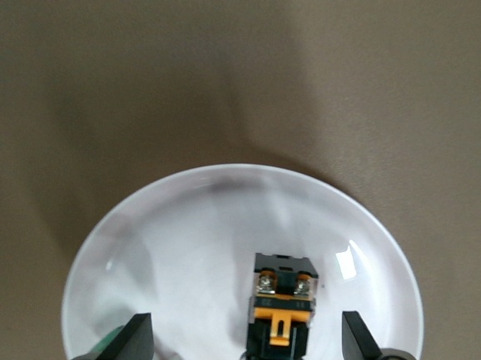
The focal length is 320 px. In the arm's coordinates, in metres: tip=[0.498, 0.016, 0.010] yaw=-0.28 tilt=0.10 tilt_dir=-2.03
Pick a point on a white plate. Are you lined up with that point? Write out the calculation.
White plate: at (171, 253)
Spot straight below the gripper: (246, 318)
Gap right in the image ≈ -0.040 m
Gap up in the image ≈ 0.030 m
Image right, in the arm's axes = (cos(yaw), sin(yaw)) = (cos(-0.28), sin(-0.28)) = (0.961, -0.276)
Image up, in the arm's axes = (-sin(yaw), cos(yaw)) = (0.276, 0.961)
Move = gap right × image right + gap up × image up = -0.040 × (0.961, -0.276) + 0.030 × (0.276, 0.961) = (-0.030, 0.040) m
New position = tip + move = (0.498, 0.016) + (-0.030, 0.040) = (0.468, 0.056) m
Distance to move = √((-0.030)² + 0.040²) = 0.050 m
Lined up (within 0.02 m)? 0.050 ≥ 0.02, so no
